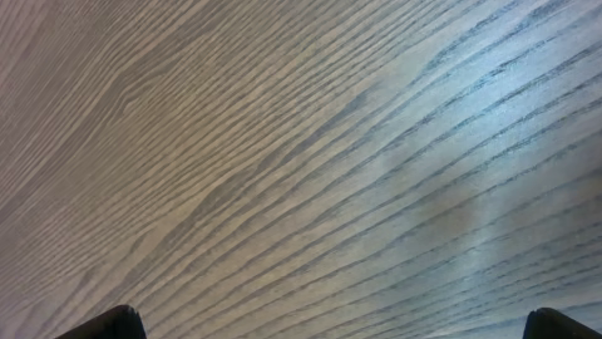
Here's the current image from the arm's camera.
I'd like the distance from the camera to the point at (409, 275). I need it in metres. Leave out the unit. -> 0.195
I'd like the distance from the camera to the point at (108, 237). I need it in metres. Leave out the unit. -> 0.318
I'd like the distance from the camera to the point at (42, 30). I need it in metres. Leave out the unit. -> 0.329
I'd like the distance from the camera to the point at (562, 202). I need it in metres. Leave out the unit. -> 0.156
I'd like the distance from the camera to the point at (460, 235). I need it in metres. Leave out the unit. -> 0.179
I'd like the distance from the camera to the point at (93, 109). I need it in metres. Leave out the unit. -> 0.308
